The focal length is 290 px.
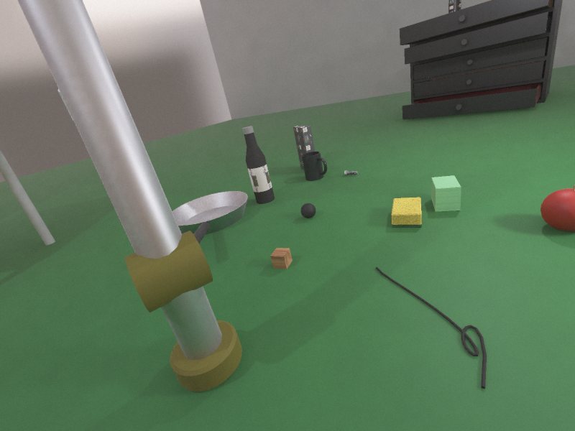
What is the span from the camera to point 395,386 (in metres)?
0.303

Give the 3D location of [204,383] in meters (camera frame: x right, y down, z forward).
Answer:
(-0.097, 0.198, 0.336)

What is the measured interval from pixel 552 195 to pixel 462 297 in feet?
0.853

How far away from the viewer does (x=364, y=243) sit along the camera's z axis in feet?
1.865

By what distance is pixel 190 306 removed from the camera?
319mm

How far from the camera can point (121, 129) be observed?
0.277m

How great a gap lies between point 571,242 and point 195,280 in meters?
0.564

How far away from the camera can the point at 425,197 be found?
70.5cm

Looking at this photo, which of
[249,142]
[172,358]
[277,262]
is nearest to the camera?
[172,358]

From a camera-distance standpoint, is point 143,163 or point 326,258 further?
point 326,258

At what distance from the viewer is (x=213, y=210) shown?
0.920 metres

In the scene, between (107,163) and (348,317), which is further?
(348,317)

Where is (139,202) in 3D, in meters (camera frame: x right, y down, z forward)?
(-0.147, -0.012, 0.285)

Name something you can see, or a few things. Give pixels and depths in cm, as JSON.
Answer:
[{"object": "block", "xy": [445, 193], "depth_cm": 60.3}, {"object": "bottle", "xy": [257, 169], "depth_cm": 85.3}, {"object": "pan", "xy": [210, 211], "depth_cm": 92.1}, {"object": "ball", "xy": [307, 210], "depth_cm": 70.7}]

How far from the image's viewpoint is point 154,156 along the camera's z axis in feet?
8.576

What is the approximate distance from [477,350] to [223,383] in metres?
0.295

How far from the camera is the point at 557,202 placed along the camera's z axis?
460mm

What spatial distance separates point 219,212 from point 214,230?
0.437 feet
